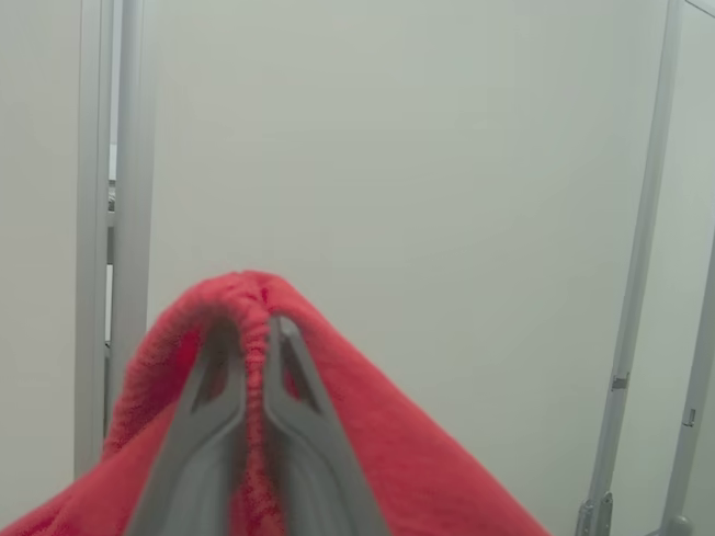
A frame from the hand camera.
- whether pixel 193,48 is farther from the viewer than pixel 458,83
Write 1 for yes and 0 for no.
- 0
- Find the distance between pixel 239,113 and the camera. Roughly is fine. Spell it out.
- five hundred eighty-four millimetres
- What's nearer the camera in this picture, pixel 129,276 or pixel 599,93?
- pixel 129,276
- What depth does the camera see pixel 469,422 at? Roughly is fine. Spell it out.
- eight hundred ninety-five millimetres
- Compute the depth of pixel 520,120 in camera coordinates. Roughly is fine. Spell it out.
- eight hundred seventy-six millimetres
